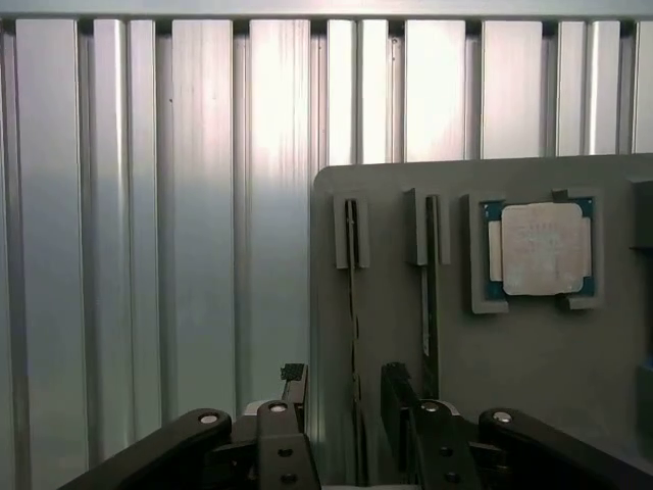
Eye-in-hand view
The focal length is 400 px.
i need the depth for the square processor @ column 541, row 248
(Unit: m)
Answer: 0.187m
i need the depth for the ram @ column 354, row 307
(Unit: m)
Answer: 0.193m
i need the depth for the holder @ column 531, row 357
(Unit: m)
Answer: 0.201m
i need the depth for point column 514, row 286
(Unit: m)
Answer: 0.188m
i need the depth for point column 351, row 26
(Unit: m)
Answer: 0.205m
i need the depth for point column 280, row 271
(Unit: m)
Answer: 0.208m
